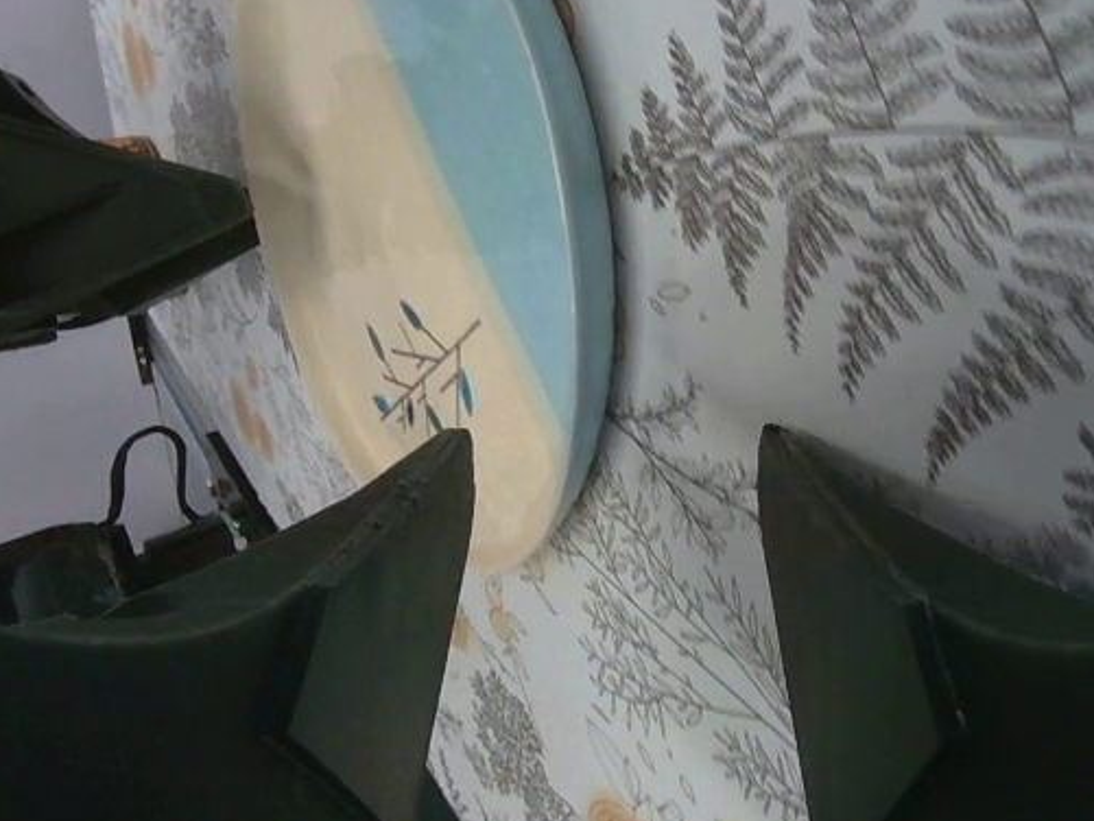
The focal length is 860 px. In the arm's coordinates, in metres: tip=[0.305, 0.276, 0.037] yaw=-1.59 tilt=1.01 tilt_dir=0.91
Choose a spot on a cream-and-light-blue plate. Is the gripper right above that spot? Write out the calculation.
Cream-and-light-blue plate: at (426, 171)
Spot straight below the gripper: (715, 414)
Error right in the picture ≈ -0.100 m
Error up in the picture ≈ 0.035 m
Picture right, in the arm's axes = (cos(yaw), sin(yaw)) = (cos(-1.59), sin(-1.59)) = (-0.019, -1.000)
Picture up, in the arm's axes = (-sin(yaw), cos(yaw)) = (1.000, -0.019)
Move = error right * picture right + error up * picture up = -0.100 * (-0.019, -1.000) + 0.035 * (1.000, -0.019) = (0.037, 0.099) m
New position = tip + move = (0.305, 0.276) + (0.037, 0.099) = (0.342, 0.375) m
Length of the move = sqrt(0.037^2 + 0.099^2) = 0.106 m
Lined up (within 0.02 m)? 0.106 >= 0.02, so no
